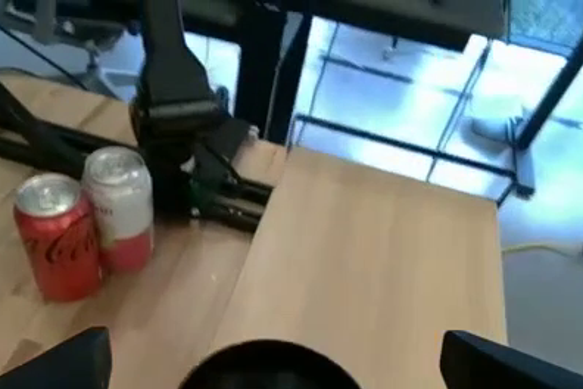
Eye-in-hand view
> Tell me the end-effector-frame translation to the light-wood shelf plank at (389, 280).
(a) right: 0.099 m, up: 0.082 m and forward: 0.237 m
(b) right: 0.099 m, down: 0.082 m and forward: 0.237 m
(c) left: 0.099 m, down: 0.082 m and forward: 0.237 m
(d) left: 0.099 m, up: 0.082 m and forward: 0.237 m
(b) right: 0.099 m, down: 0.082 m and forward: 0.237 m
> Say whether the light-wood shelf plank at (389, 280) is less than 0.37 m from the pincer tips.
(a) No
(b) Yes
(b) Yes
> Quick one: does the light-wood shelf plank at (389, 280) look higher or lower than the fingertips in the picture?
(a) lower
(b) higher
(b) higher
